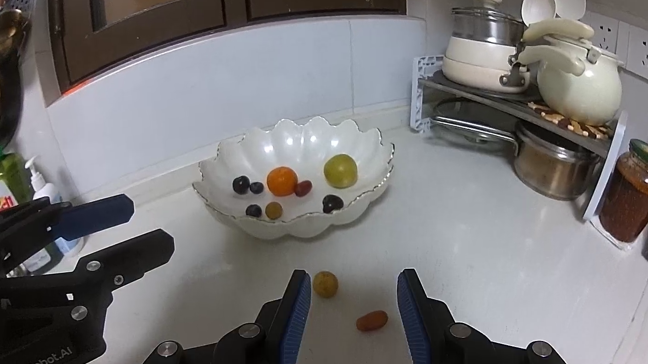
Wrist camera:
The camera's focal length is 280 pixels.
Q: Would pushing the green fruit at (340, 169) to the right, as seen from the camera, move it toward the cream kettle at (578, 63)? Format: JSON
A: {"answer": "yes"}
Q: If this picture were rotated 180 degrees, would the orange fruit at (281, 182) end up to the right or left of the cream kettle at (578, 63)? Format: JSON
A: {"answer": "right"}
